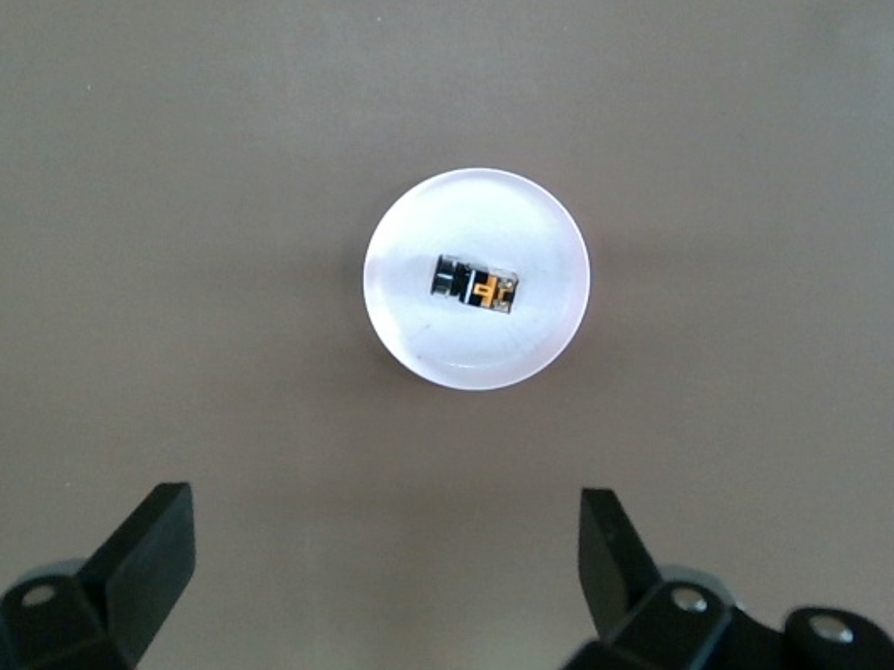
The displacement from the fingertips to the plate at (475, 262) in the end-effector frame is 47 millimeters right, 16 millimeters up and 392 millimeters forward.
